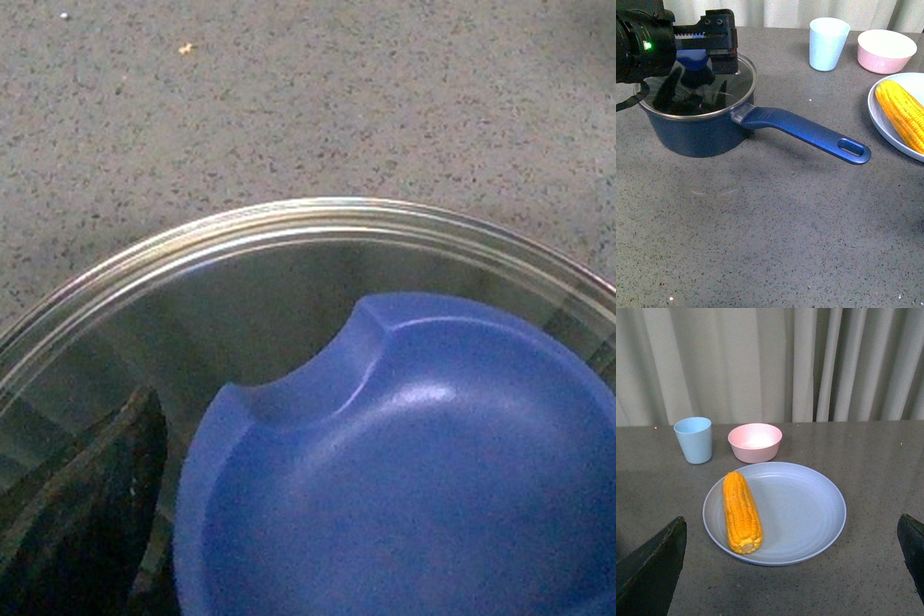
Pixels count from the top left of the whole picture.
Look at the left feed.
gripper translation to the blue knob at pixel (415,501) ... 0.5 cm to the left, 0.3 cm down and 1.2 cm back
